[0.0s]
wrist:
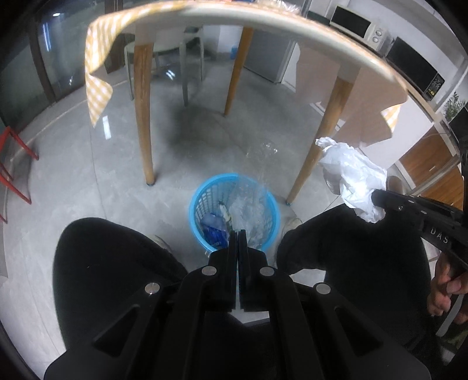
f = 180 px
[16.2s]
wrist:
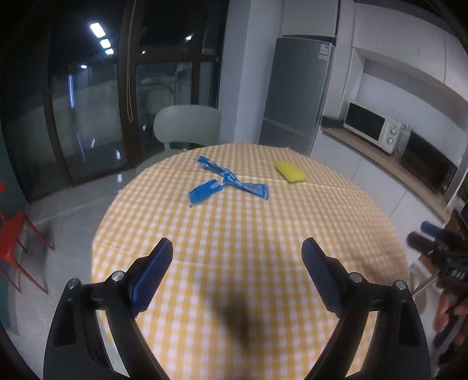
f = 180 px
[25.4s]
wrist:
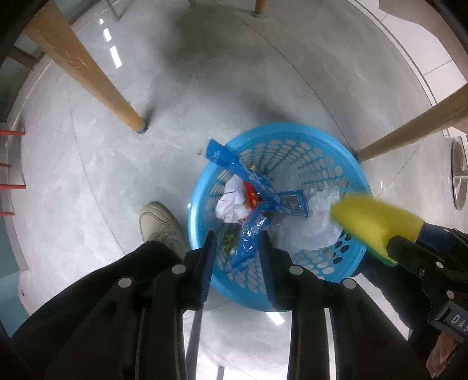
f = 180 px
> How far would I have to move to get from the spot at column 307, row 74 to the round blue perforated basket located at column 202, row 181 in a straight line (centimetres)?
48.1 cm
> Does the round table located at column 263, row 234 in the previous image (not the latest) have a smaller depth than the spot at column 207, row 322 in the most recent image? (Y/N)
Y
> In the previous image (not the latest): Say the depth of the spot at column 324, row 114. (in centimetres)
107.2 cm
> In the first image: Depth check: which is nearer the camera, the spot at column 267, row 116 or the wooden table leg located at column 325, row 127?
the wooden table leg located at column 325, row 127
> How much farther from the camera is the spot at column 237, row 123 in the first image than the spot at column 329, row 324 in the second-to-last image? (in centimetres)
79.9 cm
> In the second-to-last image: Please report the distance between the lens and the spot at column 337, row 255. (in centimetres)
29.3 cm
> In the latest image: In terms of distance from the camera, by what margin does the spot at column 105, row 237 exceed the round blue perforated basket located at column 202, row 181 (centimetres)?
23.5 cm
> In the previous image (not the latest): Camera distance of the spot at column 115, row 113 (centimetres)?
127.3 cm
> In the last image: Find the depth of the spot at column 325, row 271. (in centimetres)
24.0 cm
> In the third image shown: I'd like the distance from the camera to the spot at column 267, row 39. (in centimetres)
42.0 cm
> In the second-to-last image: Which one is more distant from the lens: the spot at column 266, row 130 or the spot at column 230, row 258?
the spot at column 266, row 130
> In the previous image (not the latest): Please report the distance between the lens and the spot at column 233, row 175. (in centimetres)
43.7 cm
